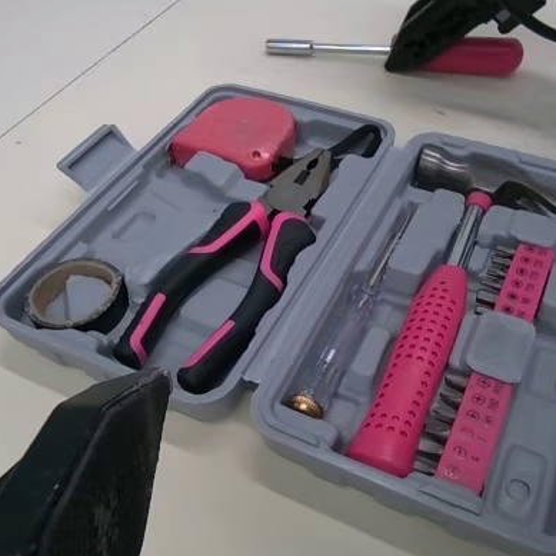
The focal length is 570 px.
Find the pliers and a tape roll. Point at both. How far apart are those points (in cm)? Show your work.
Pliers: pixel (273, 219), depth ~ 26.8 cm
Tape roll: pixel (53, 283), depth ~ 25.7 cm
Offset in the image plane ~ 10.5 cm
Depth offset = 26.8 - 25.7 = 1.1 cm
Distance = sqrt(offset in the image plane**2 + depth offset**2) = sqrt(10.5**2 + 1.1**2) = 10.6 cm
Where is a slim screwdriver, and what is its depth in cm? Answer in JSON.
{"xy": [495, 57], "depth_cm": 35.7}
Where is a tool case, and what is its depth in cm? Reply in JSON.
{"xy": [149, 207], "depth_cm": 29.2}
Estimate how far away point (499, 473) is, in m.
0.200
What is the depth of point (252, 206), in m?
0.271
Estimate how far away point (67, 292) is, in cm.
25.7
